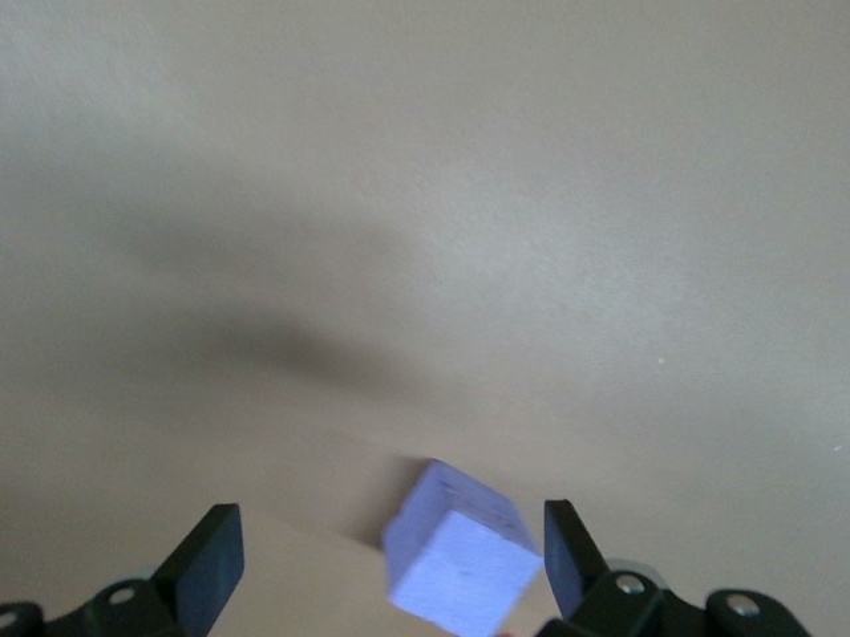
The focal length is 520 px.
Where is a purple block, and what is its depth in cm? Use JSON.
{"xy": [461, 554], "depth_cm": 24.9}
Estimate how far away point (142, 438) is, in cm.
28.6
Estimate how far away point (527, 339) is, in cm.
29.6
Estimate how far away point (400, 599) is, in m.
0.251
